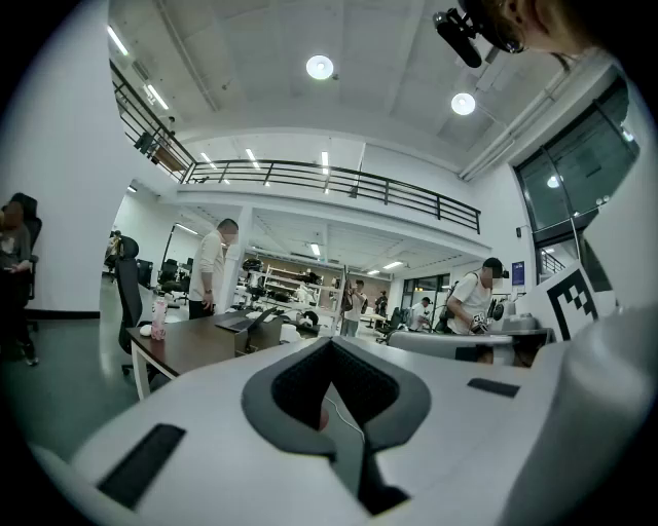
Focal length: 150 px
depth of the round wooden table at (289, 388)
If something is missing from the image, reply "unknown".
unknown
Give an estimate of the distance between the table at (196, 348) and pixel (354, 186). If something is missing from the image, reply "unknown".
3.32 m.
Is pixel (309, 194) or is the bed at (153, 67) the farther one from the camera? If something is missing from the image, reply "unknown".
unknown
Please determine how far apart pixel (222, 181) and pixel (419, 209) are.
4.60 m.
